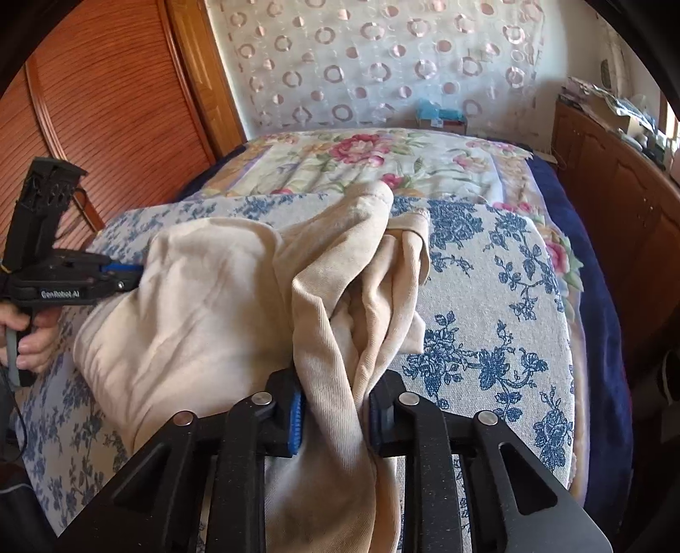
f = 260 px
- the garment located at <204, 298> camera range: 146 millimeters
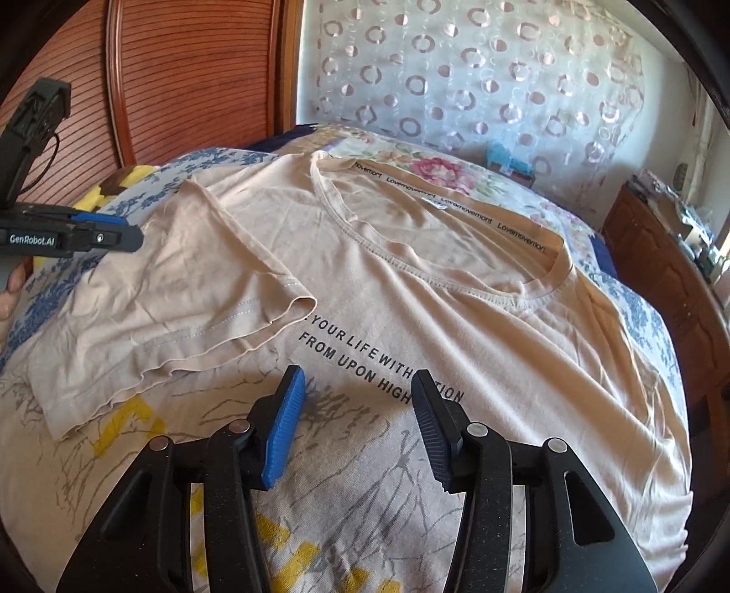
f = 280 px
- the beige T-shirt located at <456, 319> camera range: 153 millimeters
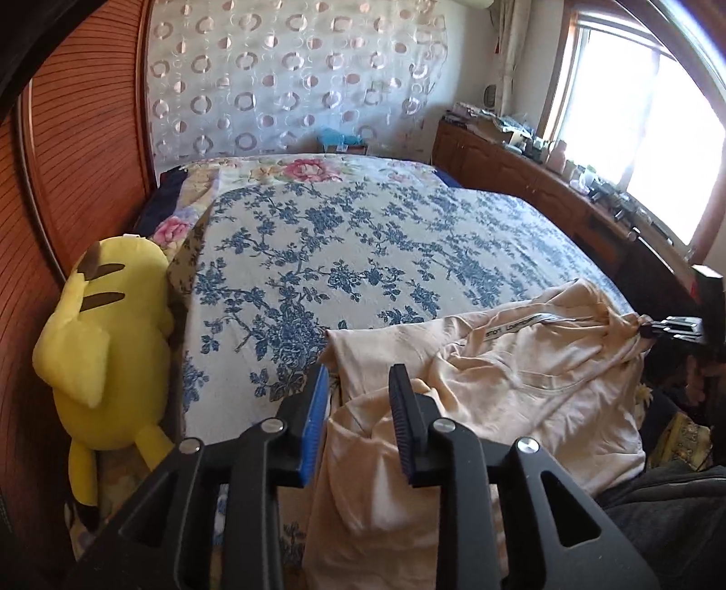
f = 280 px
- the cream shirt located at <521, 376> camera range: 199 millimeters
